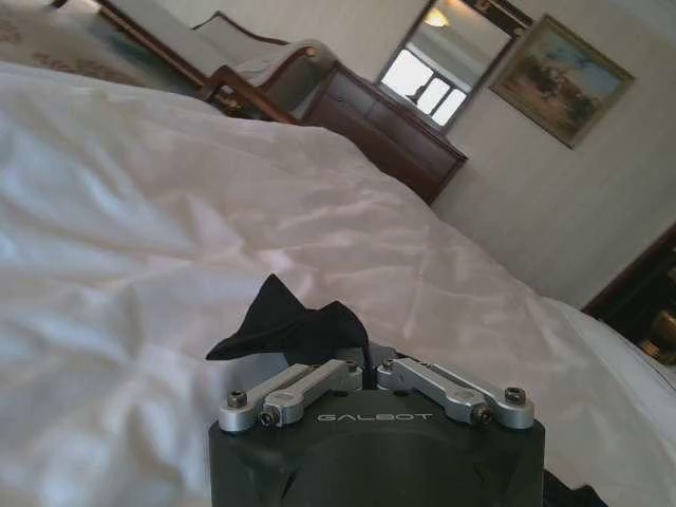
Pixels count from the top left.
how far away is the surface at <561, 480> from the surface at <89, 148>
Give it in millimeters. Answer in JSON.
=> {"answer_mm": 571}
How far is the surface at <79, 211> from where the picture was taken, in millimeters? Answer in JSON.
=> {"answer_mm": 314}
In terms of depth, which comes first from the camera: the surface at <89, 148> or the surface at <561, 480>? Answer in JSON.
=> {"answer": "surface at <89, 148>"}
